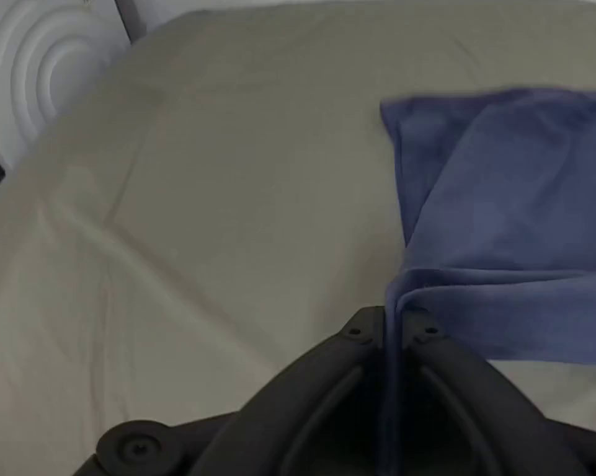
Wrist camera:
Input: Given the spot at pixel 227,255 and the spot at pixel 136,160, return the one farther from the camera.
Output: The spot at pixel 136,160, I'd say.
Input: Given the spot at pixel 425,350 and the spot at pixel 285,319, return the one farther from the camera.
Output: The spot at pixel 285,319, I'd say.
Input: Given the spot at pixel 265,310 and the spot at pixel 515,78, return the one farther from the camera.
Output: The spot at pixel 515,78, I'd say.
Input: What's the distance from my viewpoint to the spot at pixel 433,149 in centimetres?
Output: That's 28.7 centimeters.
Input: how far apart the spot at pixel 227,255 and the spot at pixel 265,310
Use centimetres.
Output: approx 6.5 centimeters
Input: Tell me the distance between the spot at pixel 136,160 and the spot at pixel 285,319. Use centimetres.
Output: Just about 30.4 centimeters.
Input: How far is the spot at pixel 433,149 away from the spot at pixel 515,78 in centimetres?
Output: It's about 21.0 centimeters.
